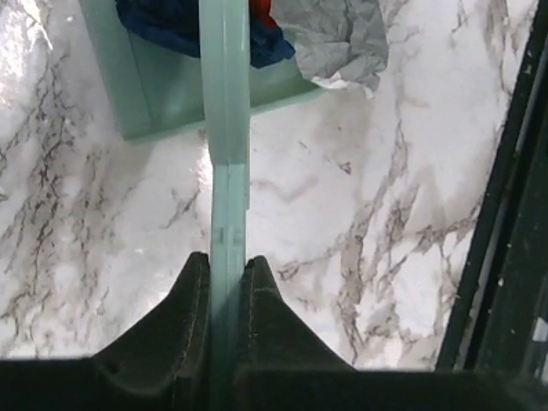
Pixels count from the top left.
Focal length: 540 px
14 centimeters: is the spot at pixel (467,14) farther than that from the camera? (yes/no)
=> yes
